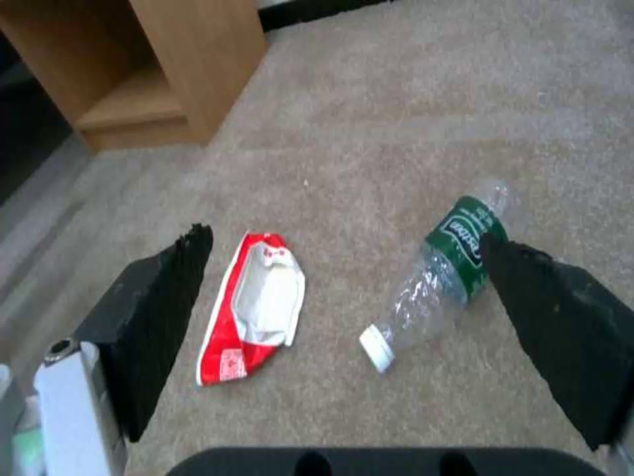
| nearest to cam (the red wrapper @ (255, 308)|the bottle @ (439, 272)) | bottle |
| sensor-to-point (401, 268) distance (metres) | 0.361 |
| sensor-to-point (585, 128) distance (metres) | 0.382 |
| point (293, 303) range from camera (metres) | 0.365 |
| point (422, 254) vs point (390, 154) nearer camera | point (422, 254) |
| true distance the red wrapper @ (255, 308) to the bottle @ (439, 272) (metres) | 0.197 |
